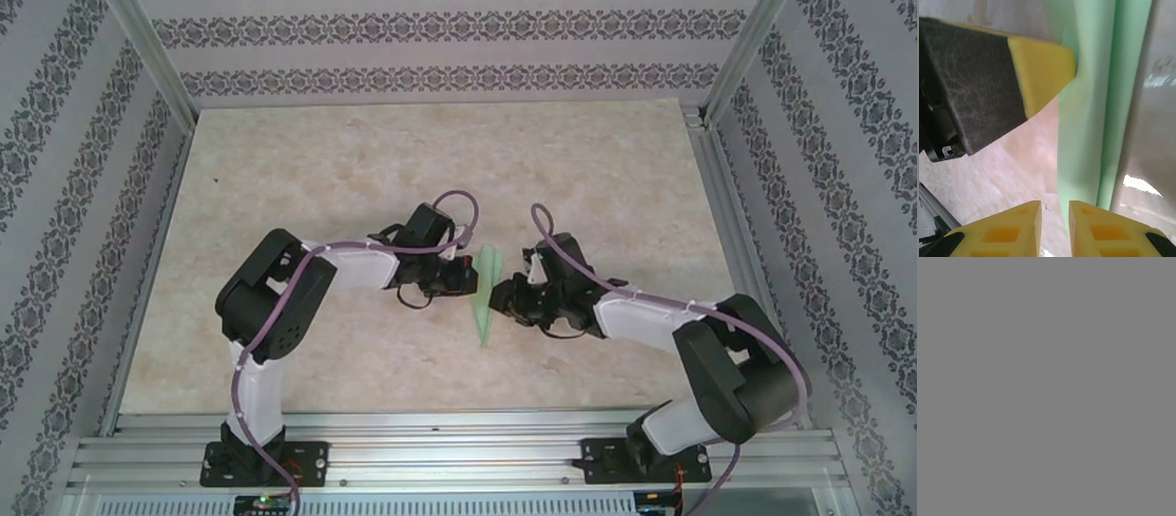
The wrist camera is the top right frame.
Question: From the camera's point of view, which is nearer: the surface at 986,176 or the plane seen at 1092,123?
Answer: The plane seen at 1092,123.

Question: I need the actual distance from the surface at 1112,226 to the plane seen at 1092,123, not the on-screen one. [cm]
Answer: Approx. 5.2 centimetres.

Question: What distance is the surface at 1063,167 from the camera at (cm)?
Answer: Approx. 13.1 centimetres.

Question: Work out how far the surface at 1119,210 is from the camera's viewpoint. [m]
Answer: Approx. 0.111 metres.

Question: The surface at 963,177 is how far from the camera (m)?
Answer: Approx. 0.292 metres.

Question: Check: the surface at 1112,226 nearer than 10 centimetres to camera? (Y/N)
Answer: Y.

